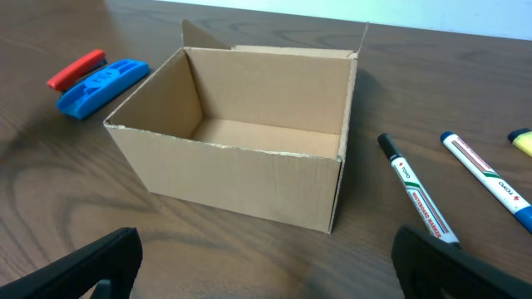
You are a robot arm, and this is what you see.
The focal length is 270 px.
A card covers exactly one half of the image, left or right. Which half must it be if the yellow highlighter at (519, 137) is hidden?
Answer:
right
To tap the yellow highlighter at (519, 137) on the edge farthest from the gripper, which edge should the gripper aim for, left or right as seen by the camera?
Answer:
right
